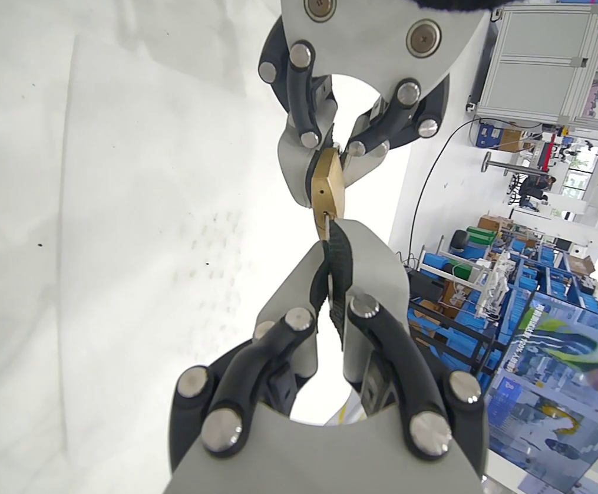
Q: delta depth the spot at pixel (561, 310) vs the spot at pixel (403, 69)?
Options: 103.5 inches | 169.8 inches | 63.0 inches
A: 63.0 inches
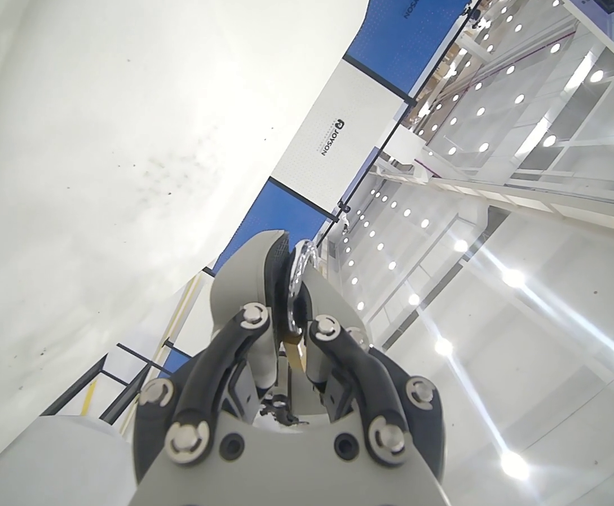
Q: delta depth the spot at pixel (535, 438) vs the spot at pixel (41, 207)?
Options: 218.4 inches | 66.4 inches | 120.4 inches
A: 218.4 inches
